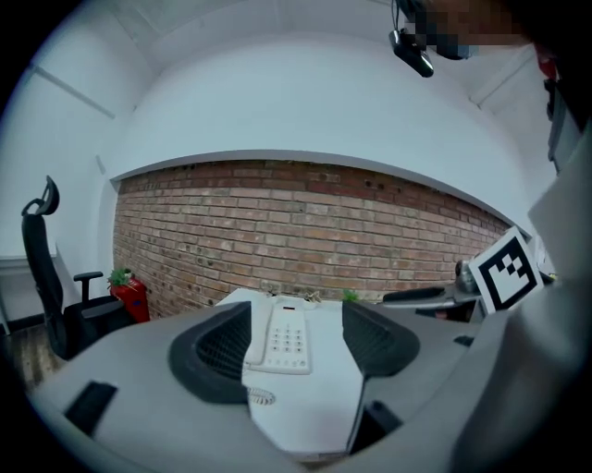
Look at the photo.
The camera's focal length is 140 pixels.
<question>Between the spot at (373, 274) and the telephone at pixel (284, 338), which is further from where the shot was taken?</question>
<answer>The spot at (373, 274) sits farther back.</answer>
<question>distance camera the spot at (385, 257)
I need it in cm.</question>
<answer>63.9 cm.</answer>
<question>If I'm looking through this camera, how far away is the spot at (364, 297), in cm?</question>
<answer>It's about 63.6 cm away.</answer>
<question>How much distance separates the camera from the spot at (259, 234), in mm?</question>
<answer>Approximately 683 mm.</answer>
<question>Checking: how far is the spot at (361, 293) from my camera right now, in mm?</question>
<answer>639 mm.</answer>
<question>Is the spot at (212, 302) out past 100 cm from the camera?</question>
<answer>No</answer>
